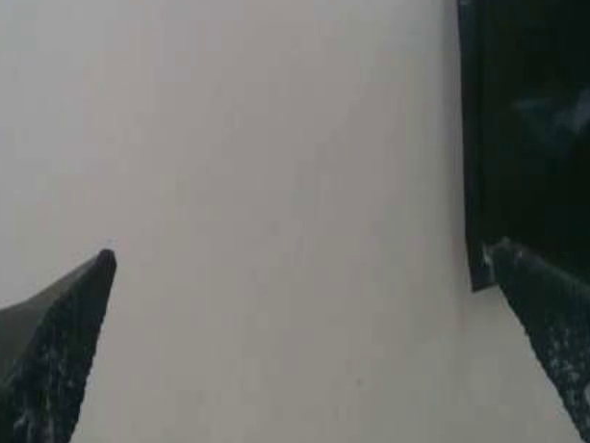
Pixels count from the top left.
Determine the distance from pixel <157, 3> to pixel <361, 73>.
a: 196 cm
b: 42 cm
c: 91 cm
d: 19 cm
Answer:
d: 19 cm
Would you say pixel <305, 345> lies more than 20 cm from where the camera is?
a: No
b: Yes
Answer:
b: Yes
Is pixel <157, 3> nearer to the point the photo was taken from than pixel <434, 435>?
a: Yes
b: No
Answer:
a: Yes
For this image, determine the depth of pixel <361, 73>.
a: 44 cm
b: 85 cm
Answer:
a: 44 cm
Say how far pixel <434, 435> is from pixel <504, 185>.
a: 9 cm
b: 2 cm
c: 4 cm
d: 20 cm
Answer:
d: 20 cm
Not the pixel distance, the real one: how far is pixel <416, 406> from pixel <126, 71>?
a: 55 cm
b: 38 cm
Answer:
b: 38 cm
